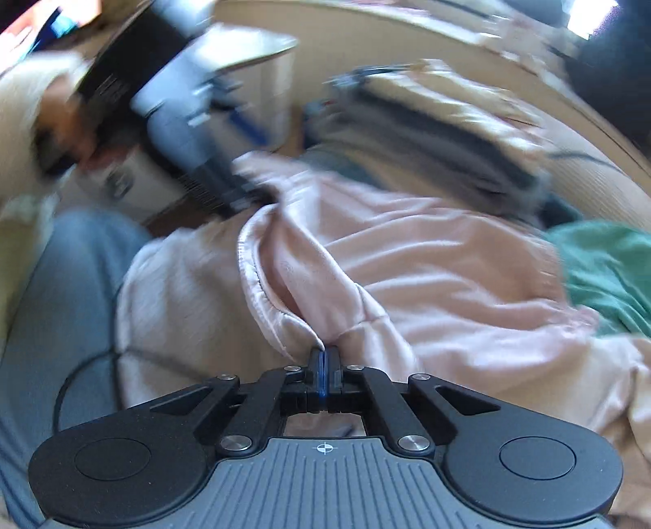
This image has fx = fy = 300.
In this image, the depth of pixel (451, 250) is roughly 25.6 centimeters.
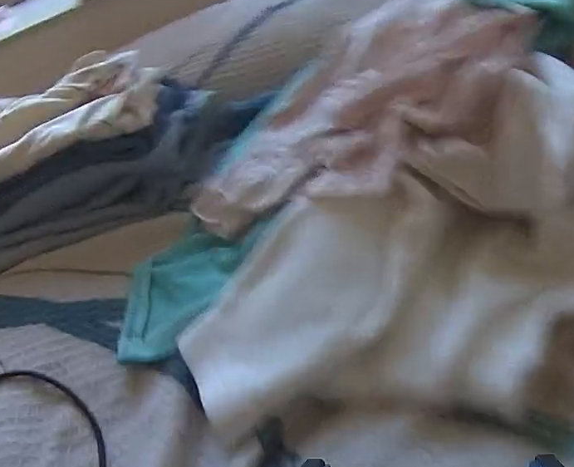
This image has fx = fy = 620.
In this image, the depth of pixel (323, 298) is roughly 33.0 centimeters.
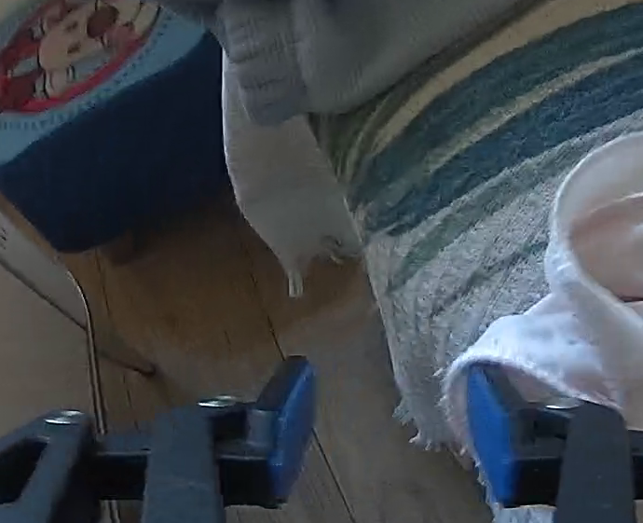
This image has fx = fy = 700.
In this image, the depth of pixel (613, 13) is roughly 20.9 centimeters.
